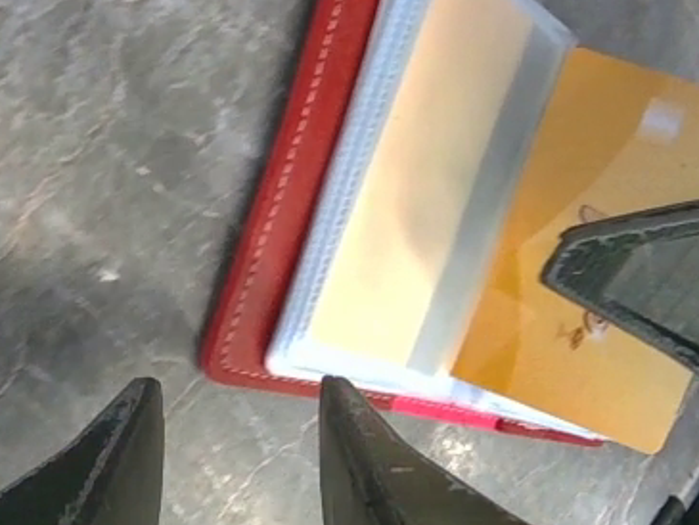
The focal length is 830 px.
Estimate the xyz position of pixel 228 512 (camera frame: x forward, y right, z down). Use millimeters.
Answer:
(181, -27, 56)

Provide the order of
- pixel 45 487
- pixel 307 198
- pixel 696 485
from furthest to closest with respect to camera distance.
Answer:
pixel 696 485 → pixel 307 198 → pixel 45 487

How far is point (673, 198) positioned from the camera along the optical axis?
20.8 cm

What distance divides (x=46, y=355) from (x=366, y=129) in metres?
0.08

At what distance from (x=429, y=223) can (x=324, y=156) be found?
0.107 ft

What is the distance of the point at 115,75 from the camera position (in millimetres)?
144

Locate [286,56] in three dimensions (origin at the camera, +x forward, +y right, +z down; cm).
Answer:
(16.8, -1.3, -4.1)

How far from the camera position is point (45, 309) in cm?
14.3

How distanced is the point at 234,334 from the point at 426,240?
5.1 cm

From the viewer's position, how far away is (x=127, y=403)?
0.405 feet

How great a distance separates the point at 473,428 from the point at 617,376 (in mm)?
43

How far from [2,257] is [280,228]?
0.185 feet

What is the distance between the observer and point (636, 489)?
307 millimetres

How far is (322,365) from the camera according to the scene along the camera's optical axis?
7.07 inches

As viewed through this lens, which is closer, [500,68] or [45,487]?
[45,487]

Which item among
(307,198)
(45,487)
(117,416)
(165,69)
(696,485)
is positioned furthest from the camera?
(696,485)

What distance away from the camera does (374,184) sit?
0.18 m

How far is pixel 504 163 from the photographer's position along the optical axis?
0.20 metres

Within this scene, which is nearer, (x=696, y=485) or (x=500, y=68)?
(x=500, y=68)

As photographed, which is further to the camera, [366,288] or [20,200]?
[366,288]

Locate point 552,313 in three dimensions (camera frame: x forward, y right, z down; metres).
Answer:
(0.206, 0.048, 0.012)

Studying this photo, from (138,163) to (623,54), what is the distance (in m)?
0.15

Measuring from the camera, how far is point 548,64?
0.682ft
